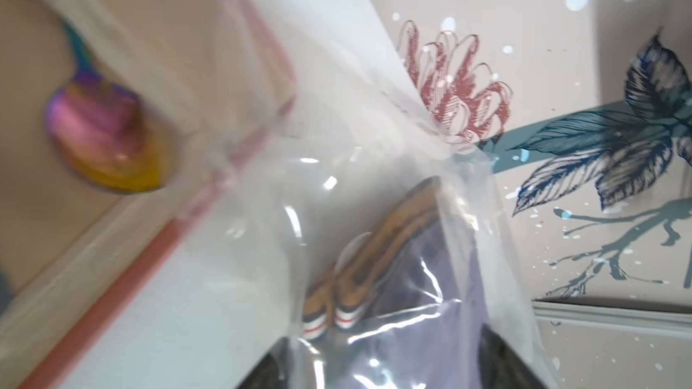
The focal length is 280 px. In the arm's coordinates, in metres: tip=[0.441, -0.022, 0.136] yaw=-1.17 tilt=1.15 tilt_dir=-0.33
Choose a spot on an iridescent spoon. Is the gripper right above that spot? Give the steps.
Iridescent spoon: at (112, 143)
Going straight down, the gripper lands at: (217, 317)
Error right in the image ≈ -0.061 m
Error up in the image ≈ 0.073 m
Image right, in the arm's axes = (cos(yaw), sin(yaw)) = (cos(-1.17), sin(-1.17)) = (0.390, -0.921)
Image up, in the arm's axes = (-sin(yaw), cos(yaw)) = (0.921, 0.390)
Move = error right × image right + error up × image up = -0.061 × (0.390, -0.921) + 0.073 × (0.921, 0.390) = (0.043, 0.085) m
Goal = tip + move = (0.441, -0.022) + (0.043, 0.085) = (0.484, 0.063) m
Distance to move = √(0.043² + 0.085²) = 0.095 m
Lined up (within 0.02 m)? 0.095 ≥ 0.02, so no
